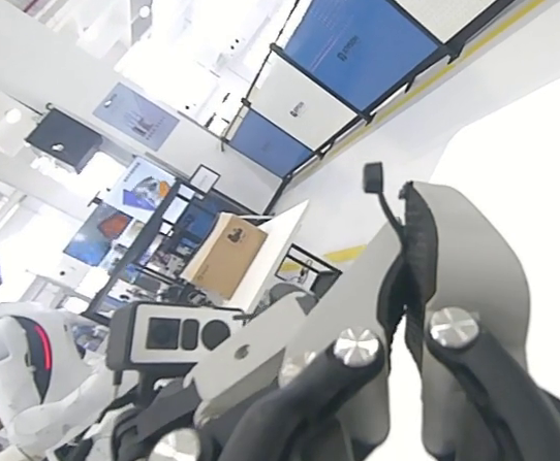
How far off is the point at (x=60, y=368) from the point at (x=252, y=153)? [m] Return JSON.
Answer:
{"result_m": 4.09}
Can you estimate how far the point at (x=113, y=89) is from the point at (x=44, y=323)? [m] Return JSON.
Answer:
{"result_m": 3.57}
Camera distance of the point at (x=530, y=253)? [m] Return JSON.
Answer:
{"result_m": 0.36}
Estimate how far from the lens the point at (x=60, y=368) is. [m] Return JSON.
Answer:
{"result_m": 1.41}
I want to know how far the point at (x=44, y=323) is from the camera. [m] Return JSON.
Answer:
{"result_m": 1.46}
